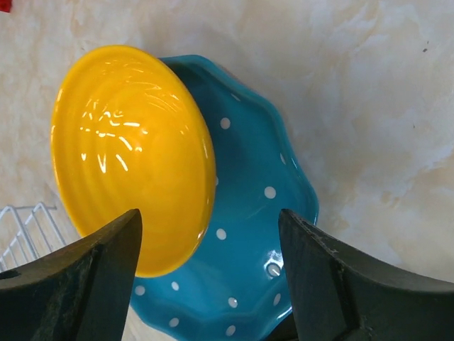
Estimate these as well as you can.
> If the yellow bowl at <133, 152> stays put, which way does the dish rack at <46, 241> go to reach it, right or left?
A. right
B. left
A. right
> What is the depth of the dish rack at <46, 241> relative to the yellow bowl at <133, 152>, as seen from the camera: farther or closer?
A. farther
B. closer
A. farther
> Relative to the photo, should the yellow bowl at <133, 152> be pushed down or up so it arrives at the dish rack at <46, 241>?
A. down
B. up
A. down
